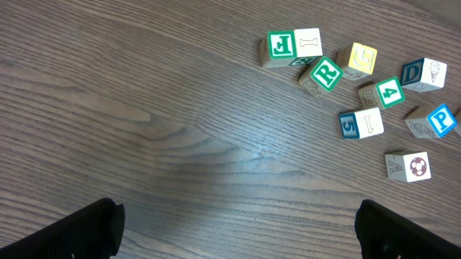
Given the gripper's current pointing direction, how far ahead of the fingertips is the cropped cube seen at <423, 72> (mm)? Answer in JSON. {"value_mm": 200}
What side-to-side motion aligns the claw with the cropped cube seen at <423, 72> (mm)? Answer in JSON. Count right as positive. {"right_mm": 222}
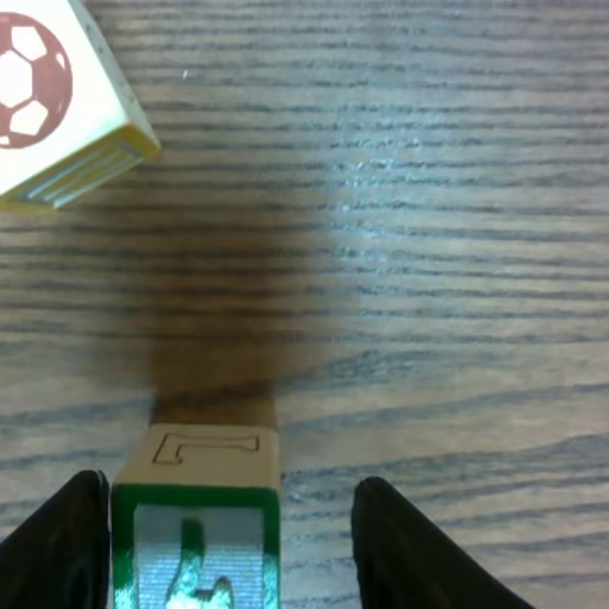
Given the gripper's current pointing direction, how far ahead of the fingertips is the cropped cube seen at <14, 75> (mm)? Answer in JSON. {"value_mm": 22}
What side-to-side motion aligns the claw with the cropped cube seen at <14, 75> (mm)? Answer in JSON. Positive means right. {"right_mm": -36}
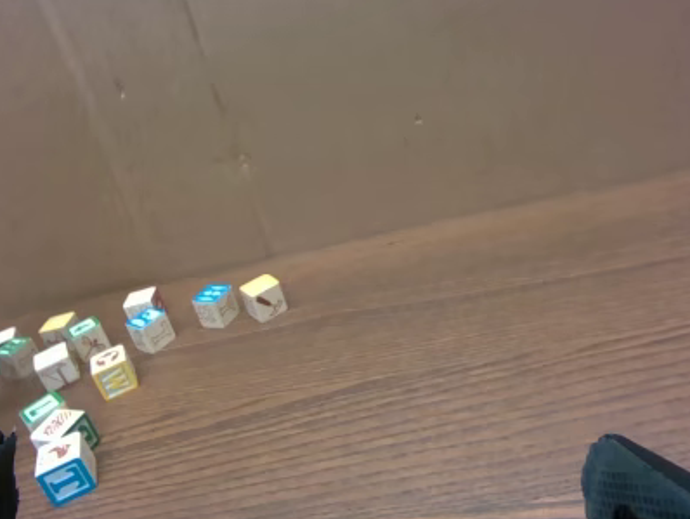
Given the gripper's current pointing direction, how far ahead of the fingertips is the ball cube seen at <214, 301> (mm)? Answer in JSON. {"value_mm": 389}
What side-to-side motion aligns the claw with the ball cube seen at <214, 301> (mm)? Answer in JSON. Use signs: + is right. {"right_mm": -98}
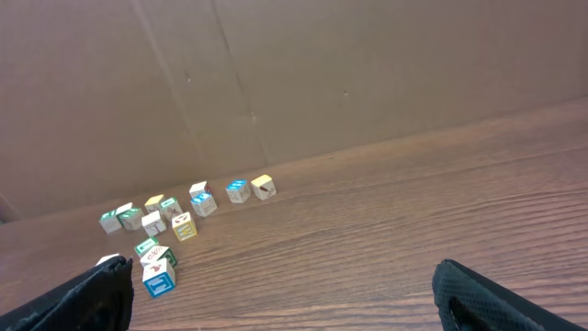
Given the gripper's current pointing direction, how far ahead of the fingertips is the ball cube seen at <237, 188> (mm)? Answer in JSON. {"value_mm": 389}
What side-to-side motion aligns the claw with the ball cube seen at <237, 188> (mm)? Answer in JSON. Use signs: + is right. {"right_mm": -98}
